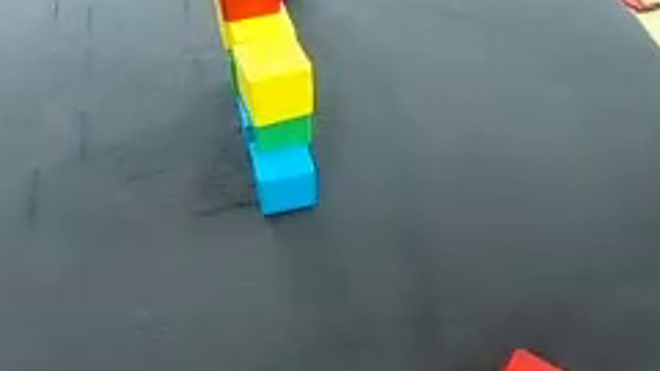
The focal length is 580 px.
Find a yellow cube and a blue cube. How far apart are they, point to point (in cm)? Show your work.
Yellow cube: pixel (273, 72), depth ≈ 25.7 cm
Blue cube: pixel (284, 174), depth ≈ 30.1 cm
Gap in the image plane ≈ 4.3 cm
Depth gap = 30.1 - 25.7 = 4.4 cm
Total distance = √(gap in the image plane² + depth gap²) = √(4.3² + 4.4²) = 6.2 cm
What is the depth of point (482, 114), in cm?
36.2
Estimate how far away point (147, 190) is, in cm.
33.6
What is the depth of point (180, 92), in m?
0.385
